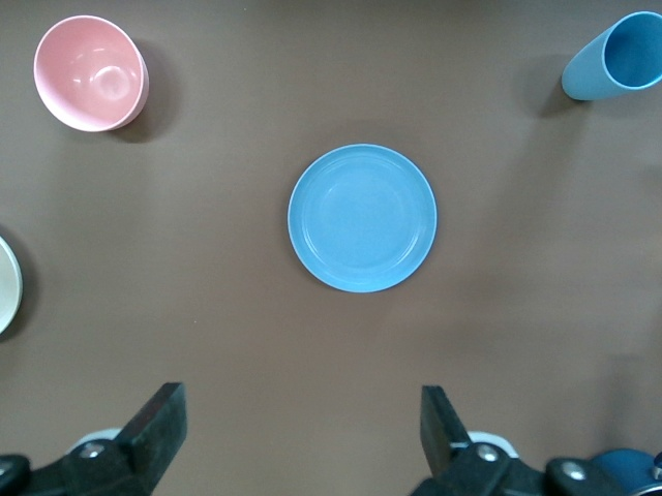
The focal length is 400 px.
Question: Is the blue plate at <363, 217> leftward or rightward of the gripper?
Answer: right

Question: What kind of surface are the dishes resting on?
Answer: A plain, smooth, brownish-grey surface

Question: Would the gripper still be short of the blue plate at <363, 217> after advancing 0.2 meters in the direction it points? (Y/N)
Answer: Y

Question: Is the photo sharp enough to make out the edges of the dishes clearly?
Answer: Yes, the image is well lit and the edges of the dishes are clear.

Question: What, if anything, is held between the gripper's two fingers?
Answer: Nothing is held between the fingers, which are spread apart.

